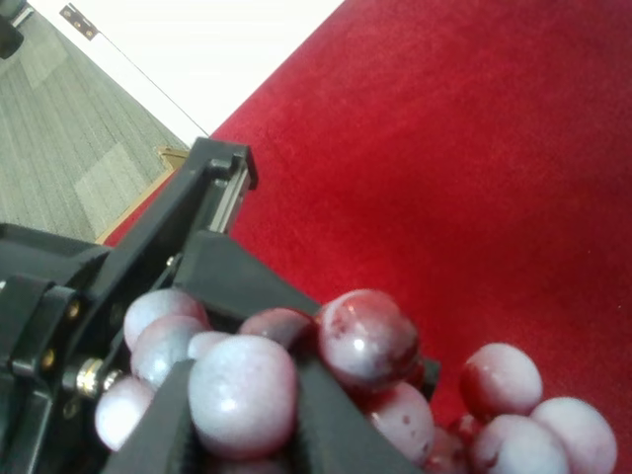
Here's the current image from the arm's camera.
nearest to cam (the surface at (x=79, y=72)|the surface at (x=139, y=251))	The surface at (x=139, y=251).
further back: the surface at (x=486, y=58) or the surface at (x=614, y=166)	The surface at (x=486, y=58).
the surface at (x=599, y=362) compared to the surface at (x=129, y=77), nearer	The surface at (x=599, y=362).
the surface at (x=430, y=91) observed depth	59 cm.
